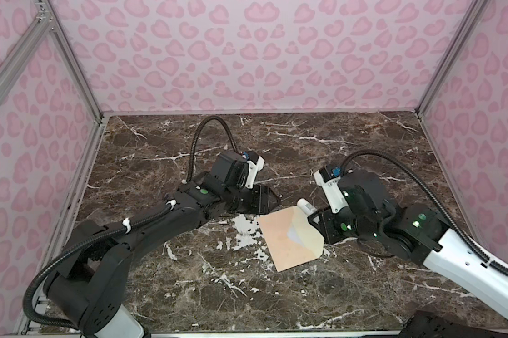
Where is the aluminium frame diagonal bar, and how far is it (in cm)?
(29, 41), 85.4 cm
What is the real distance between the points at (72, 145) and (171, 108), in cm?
35.7
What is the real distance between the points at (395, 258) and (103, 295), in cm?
74.1
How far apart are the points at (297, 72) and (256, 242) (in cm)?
57.5
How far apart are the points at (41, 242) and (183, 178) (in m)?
0.426
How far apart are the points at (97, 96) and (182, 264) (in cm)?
69.2
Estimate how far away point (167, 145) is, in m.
1.139
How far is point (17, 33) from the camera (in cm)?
85.6
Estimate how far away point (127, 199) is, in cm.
101.2
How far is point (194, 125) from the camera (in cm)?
120.2
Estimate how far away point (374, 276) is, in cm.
86.0
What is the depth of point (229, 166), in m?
0.674
